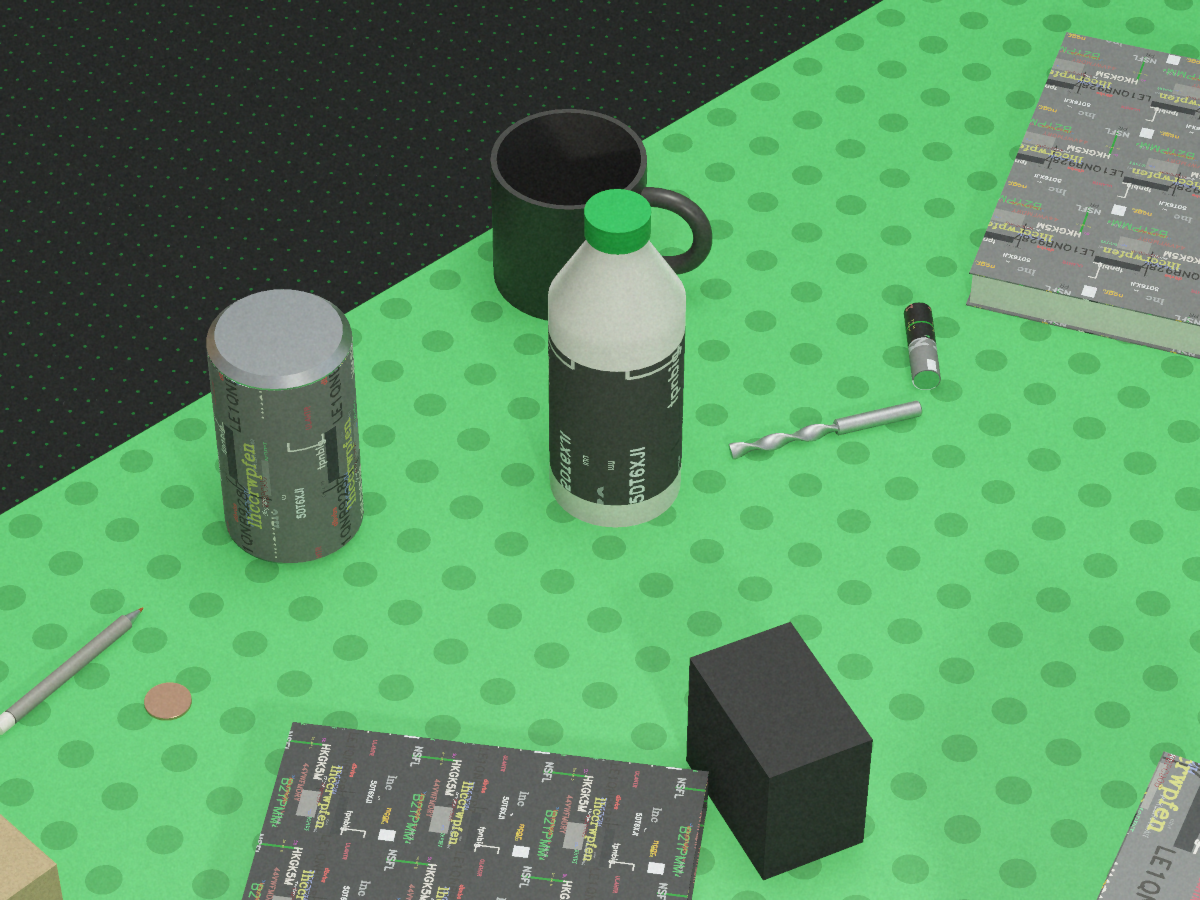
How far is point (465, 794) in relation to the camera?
57.19 inches

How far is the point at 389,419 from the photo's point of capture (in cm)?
165.4

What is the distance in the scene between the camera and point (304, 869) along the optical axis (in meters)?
1.423

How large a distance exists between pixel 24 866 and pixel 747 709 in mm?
310

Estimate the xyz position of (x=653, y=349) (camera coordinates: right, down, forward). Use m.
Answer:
(0.024, -0.046, 1.526)

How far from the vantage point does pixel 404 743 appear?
1473mm

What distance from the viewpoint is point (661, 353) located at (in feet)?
5.026

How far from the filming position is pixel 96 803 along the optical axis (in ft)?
4.858

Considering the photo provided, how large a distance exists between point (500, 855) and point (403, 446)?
0.915 feet

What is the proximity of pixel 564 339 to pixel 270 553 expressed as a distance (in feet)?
0.576

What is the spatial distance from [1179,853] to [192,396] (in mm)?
1706

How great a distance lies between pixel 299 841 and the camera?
1.434m

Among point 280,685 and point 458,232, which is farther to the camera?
point 458,232

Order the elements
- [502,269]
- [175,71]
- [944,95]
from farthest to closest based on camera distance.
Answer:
[175,71] → [944,95] → [502,269]

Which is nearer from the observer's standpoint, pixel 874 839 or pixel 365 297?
pixel 874 839

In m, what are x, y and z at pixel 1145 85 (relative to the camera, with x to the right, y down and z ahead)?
(0.293, -0.196, 1.806)

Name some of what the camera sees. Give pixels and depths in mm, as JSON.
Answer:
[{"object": "block", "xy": [778, 750], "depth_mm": 1413}, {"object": "mug", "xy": [567, 175], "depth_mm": 1733}]

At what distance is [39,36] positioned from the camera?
3.200 meters
